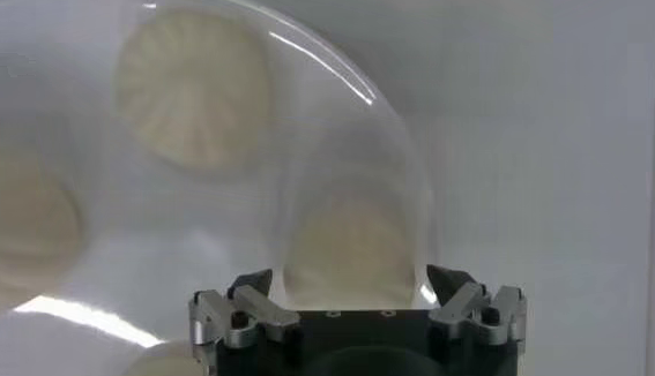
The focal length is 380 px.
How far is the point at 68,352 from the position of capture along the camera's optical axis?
21.0 cm

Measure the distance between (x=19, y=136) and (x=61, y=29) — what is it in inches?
2.32

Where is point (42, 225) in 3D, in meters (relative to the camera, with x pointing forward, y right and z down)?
(0.202, -0.151, 0.020)

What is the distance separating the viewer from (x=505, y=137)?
0.27 metres

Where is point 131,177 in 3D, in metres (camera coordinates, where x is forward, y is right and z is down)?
(0.212, -0.109, -0.006)

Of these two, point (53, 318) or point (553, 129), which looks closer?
point (53, 318)

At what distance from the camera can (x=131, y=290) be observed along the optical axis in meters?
0.22

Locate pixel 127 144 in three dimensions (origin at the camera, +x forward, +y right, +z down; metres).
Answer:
(0.210, -0.110, -0.024)

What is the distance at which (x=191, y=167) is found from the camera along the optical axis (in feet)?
0.71

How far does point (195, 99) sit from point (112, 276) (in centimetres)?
10.9

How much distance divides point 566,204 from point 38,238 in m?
0.34

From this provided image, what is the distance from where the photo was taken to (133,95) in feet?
0.68

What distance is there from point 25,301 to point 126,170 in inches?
3.41

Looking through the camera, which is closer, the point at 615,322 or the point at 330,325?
the point at 330,325

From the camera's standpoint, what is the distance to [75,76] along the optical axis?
198 mm

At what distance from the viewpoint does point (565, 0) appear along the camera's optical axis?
27.2 centimetres

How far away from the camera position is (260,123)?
0.22 metres

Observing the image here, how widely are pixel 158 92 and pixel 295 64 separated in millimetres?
76

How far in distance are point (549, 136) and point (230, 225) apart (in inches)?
9.08

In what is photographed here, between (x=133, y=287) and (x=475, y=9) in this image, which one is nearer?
(x=133, y=287)

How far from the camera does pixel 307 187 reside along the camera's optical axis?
0.23 meters

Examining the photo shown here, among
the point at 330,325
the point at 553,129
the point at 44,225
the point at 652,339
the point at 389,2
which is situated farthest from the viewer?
the point at 652,339

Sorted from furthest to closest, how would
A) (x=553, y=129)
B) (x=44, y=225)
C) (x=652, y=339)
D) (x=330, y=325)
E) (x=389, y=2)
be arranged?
(x=652, y=339), (x=553, y=129), (x=389, y=2), (x=44, y=225), (x=330, y=325)
